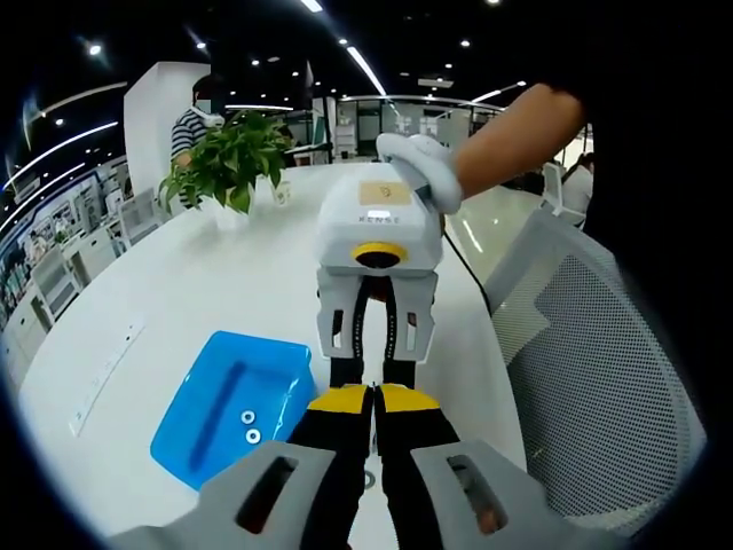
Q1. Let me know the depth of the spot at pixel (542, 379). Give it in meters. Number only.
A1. 0.223

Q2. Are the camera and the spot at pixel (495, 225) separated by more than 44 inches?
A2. yes

